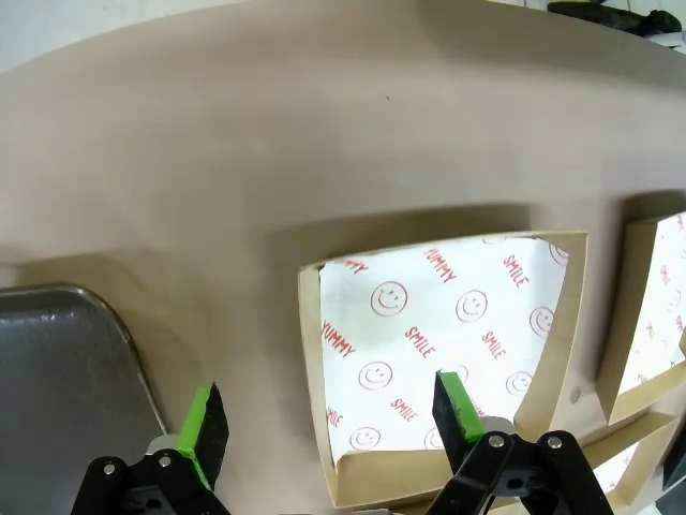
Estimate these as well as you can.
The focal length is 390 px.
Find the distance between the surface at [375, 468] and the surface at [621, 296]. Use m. Roughly 0.190 metres.
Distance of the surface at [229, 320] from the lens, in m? 0.181 metres from the camera.
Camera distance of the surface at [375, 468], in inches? It's about 8.3 inches away.
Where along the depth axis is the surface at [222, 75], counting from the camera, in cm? The surface at [222, 75] sits about 14.6 centimetres away.
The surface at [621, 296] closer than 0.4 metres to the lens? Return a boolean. true
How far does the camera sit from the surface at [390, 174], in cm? Roughly 16.9 centimetres.
